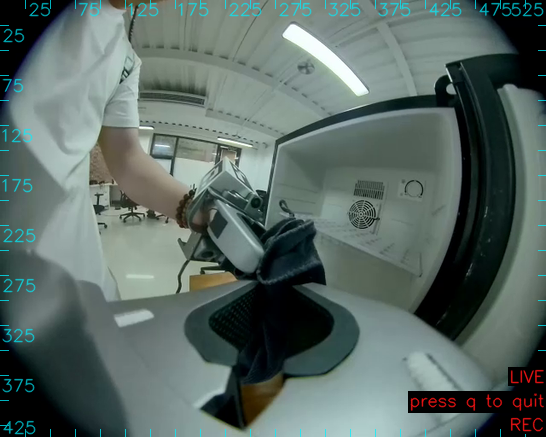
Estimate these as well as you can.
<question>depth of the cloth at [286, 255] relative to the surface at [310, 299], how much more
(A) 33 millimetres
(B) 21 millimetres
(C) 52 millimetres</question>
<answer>B</answer>
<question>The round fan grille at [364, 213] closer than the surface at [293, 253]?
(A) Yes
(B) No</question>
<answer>B</answer>
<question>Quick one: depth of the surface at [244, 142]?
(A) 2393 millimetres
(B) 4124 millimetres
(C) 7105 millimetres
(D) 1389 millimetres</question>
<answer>B</answer>
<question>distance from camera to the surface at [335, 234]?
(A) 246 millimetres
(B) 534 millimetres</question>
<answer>A</answer>
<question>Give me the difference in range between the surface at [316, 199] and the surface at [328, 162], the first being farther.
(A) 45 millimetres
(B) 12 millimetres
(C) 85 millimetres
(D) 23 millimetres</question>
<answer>C</answer>
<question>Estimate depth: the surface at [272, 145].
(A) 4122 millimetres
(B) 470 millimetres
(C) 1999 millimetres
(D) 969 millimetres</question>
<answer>A</answer>
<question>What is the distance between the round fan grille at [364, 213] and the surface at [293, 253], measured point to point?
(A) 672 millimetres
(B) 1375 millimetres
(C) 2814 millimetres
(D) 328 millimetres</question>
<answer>D</answer>
